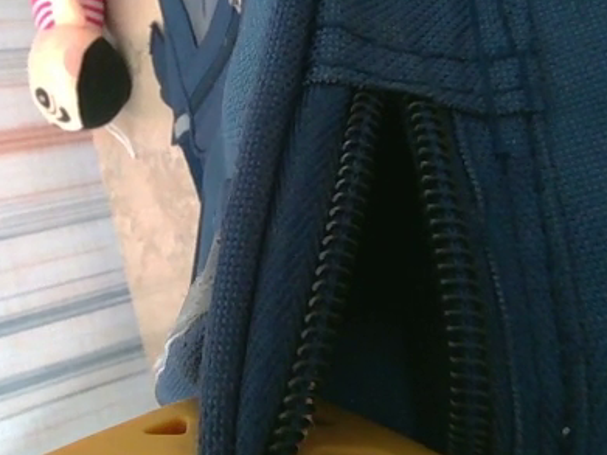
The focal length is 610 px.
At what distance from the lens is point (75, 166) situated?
75.2 centimetres

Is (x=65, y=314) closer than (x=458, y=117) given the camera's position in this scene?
No

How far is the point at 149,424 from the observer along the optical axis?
0.258 ft

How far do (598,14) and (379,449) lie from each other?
0.061 meters

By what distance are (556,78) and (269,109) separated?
40 mm

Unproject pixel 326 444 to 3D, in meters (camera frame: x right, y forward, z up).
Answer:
(0.003, 0.075, -0.026)

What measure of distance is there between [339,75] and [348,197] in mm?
14

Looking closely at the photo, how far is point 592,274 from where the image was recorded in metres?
0.080

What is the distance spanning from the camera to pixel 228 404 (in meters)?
0.063

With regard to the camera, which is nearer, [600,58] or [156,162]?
[600,58]

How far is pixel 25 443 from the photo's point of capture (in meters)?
0.690

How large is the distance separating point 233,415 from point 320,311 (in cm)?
1.4

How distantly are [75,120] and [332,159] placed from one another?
53.8 cm

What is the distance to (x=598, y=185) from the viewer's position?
0.264 feet

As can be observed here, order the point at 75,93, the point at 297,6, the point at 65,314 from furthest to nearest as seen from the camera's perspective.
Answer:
the point at 65,314 → the point at 75,93 → the point at 297,6

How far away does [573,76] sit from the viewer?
81 mm

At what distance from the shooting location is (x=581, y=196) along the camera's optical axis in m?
0.081

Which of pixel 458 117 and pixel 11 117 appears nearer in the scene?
pixel 458 117

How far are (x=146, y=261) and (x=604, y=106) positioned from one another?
0.615 m

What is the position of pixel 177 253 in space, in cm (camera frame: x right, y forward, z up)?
(-12.3, 58.3, -2.5)

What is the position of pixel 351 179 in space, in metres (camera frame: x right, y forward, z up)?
(0.005, 0.069, 0.005)

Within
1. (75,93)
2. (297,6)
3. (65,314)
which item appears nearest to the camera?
(297,6)

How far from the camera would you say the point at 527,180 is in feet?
0.264
